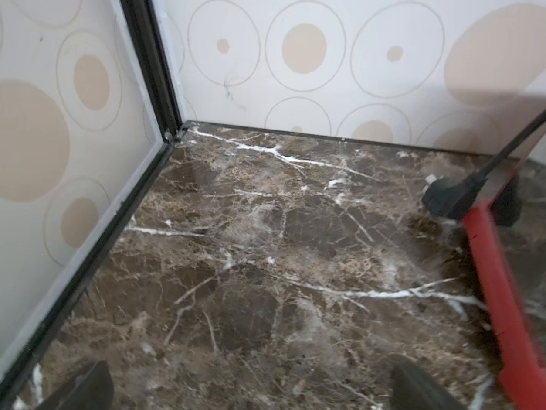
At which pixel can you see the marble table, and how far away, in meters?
(241, 242), 0.311 meters

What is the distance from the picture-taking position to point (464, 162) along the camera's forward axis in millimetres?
396

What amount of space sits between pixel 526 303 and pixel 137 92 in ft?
1.66

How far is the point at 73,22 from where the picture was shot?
12.06 inches

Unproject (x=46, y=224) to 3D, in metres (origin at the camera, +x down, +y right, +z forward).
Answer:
(0.020, -0.248, 0.299)

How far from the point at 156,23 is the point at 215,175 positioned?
218 mm

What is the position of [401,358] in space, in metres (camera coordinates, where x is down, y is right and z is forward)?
(0.115, 0.101, 0.240)

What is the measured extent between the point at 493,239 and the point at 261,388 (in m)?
0.23

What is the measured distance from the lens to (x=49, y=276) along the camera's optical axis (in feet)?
1.02

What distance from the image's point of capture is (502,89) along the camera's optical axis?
392 millimetres

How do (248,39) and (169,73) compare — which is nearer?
(248,39)

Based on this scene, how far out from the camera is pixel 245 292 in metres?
0.27

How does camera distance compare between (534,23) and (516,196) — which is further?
(534,23)

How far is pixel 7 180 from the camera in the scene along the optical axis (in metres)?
0.25

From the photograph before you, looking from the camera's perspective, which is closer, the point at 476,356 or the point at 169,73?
the point at 476,356

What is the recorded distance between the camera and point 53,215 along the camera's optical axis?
307 mm

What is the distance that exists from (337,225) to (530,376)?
0.586ft

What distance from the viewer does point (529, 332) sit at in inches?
8.60
